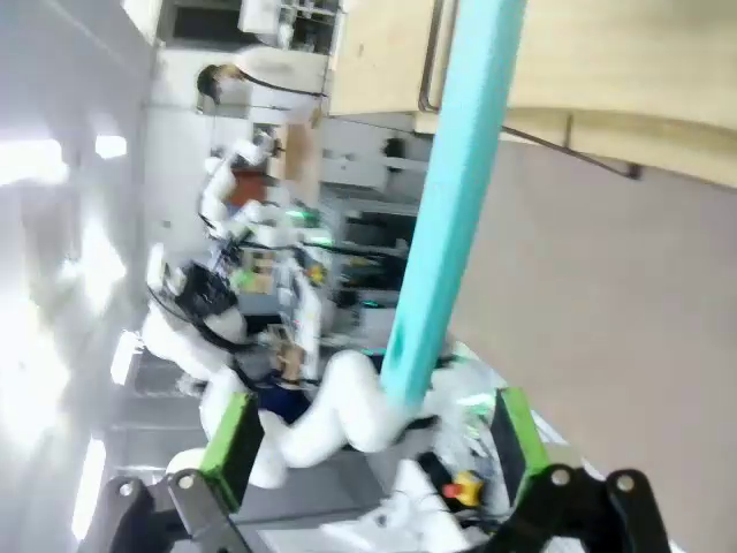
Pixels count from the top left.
Which is nearer in depth, the point at x=42, y=436 or the point at x=54, y=356? the point at x=42, y=436
What's the camera's distance to the point at x=127, y=301? 4.42 metres
How far from the point at x=42, y=436 is the point at x=54, y=356? 0.65 metres
Determine the distance from the point at x=502, y=484 to the point at x=176, y=189. 5.66 metres
